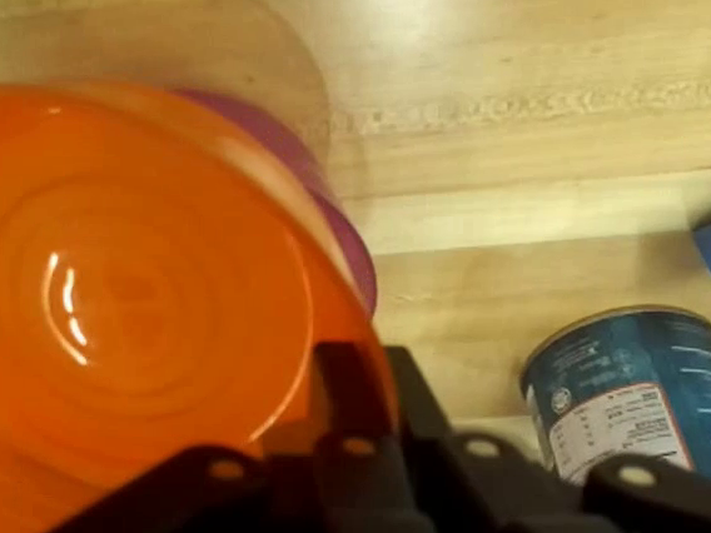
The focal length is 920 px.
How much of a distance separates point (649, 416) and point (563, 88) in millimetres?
117

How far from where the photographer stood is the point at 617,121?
0.968ft

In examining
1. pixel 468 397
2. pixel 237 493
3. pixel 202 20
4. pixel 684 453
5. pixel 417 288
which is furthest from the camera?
pixel 468 397

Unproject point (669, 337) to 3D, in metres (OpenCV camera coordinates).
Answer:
(0.110, 0.026, 0.350)

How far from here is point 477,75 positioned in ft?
0.906

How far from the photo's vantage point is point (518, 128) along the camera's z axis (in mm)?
292

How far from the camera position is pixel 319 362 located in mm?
160

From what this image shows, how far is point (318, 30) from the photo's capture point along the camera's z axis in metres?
0.258

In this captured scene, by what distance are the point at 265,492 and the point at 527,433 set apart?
315mm

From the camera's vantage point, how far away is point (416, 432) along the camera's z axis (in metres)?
0.138

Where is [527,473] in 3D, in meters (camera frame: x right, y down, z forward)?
(0.022, 0.028, 0.126)

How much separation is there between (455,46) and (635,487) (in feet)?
0.562

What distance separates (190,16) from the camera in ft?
0.819

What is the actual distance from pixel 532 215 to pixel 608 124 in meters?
0.040

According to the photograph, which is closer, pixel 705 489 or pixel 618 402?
pixel 705 489

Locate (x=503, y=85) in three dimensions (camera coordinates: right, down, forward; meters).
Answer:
(0.042, -0.052, 0.280)

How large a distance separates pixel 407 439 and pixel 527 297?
0.218 meters

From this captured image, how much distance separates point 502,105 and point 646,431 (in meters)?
0.121

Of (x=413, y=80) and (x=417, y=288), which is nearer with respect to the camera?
(x=413, y=80)

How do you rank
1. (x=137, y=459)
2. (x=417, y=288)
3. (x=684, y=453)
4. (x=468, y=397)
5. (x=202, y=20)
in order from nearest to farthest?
(x=137, y=459) < (x=202, y=20) < (x=684, y=453) < (x=417, y=288) < (x=468, y=397)

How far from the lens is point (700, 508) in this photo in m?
0.119

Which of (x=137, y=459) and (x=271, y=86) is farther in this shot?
(x=271, y=86)

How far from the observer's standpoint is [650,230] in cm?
33.1
